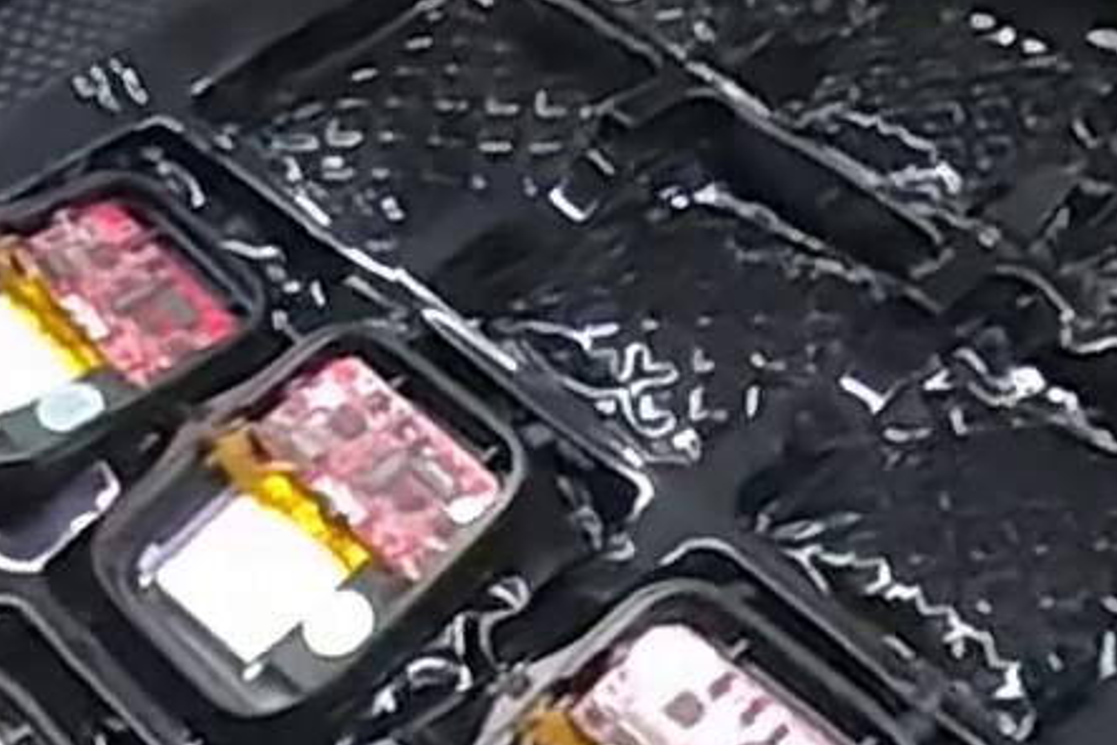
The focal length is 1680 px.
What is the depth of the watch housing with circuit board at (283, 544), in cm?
18.6
